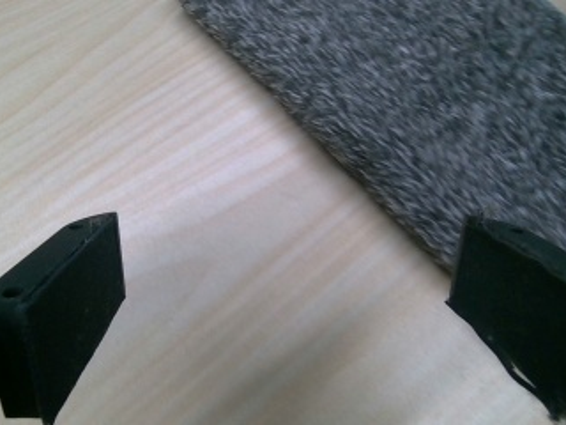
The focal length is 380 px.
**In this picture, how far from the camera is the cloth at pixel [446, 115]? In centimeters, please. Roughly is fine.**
16 cm

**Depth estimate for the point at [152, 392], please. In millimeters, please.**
124 mm

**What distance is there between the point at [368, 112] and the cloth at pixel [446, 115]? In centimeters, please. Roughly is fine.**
3 cm

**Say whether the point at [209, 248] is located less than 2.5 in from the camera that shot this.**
No

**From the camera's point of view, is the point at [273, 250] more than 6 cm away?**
Yes

